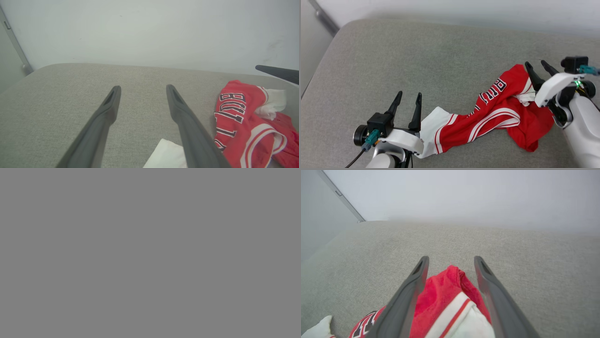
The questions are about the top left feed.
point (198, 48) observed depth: 24.0 in
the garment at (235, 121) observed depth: 7.7 in
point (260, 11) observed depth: 20.0 in
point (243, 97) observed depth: 9.0 in
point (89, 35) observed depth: 22.1 in
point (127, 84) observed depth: 13.4 in
